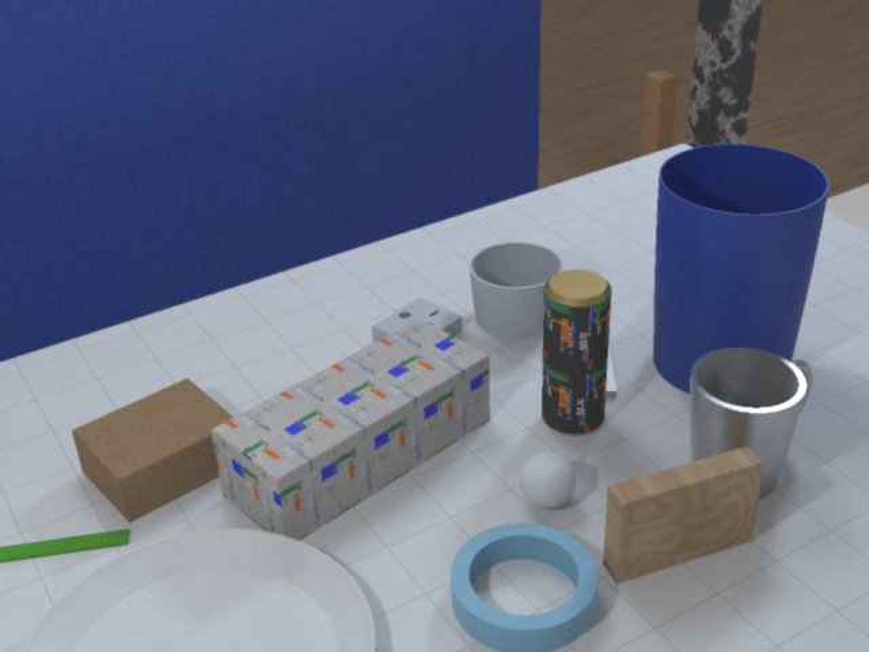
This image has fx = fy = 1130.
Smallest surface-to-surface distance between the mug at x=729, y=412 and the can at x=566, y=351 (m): 0.07
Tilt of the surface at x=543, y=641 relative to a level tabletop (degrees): 90
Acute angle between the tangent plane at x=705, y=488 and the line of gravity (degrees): 1
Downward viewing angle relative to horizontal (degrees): 33
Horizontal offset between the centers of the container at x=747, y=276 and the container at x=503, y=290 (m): 0.20
